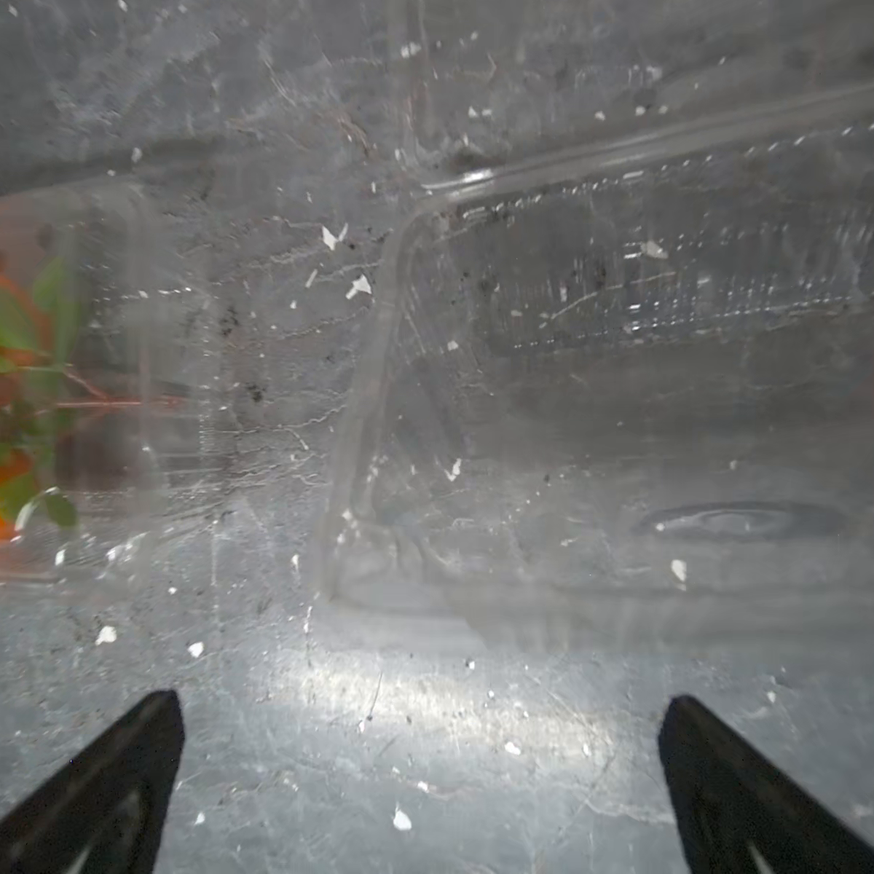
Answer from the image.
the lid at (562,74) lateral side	right
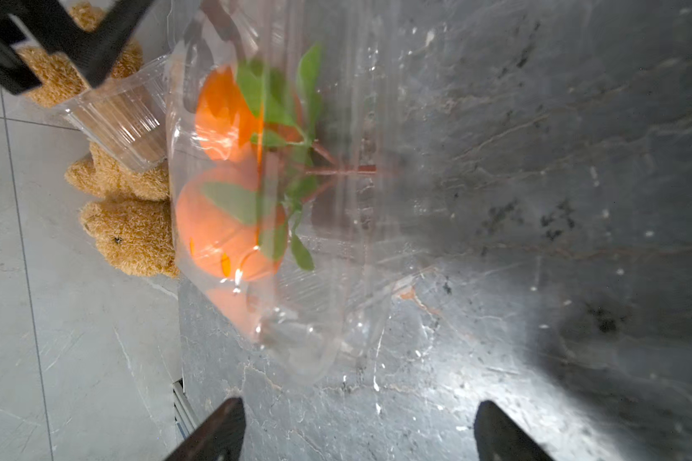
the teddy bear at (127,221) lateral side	left
